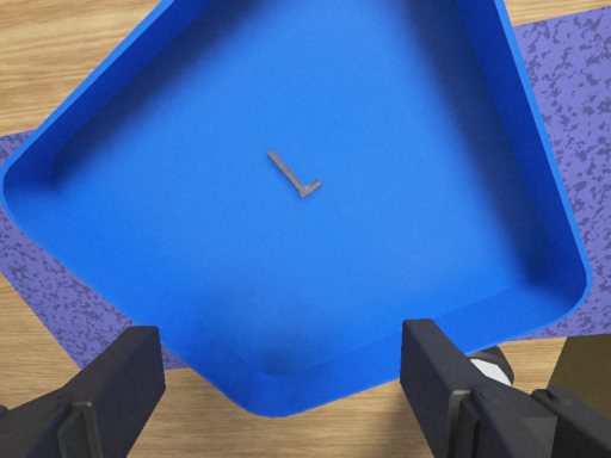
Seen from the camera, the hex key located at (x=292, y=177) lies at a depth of 213 mm.
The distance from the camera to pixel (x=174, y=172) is 222 mm.
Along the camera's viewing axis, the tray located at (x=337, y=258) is 250 mm out.
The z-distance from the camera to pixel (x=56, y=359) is 339 mm.
